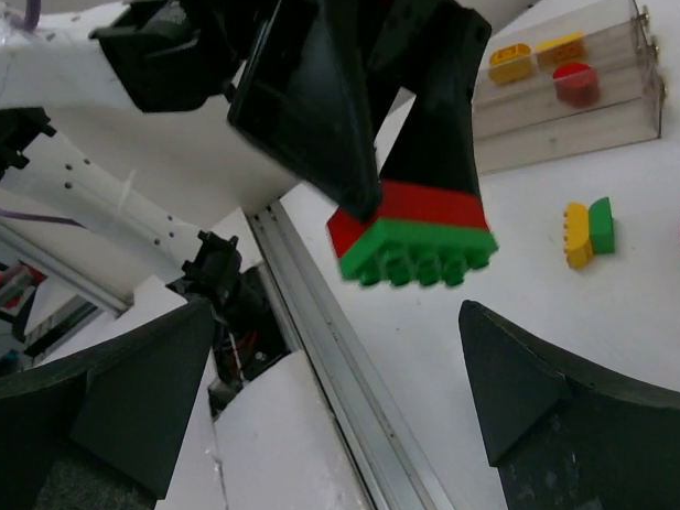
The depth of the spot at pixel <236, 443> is 0.508 meters.
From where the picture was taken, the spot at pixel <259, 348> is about 0.578 meters away.
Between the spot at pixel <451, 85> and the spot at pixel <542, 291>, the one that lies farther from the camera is the spot at pixel <542, 291>.
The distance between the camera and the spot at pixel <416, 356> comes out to 0.460 meters.
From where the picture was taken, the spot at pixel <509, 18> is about 0.832 meters away.
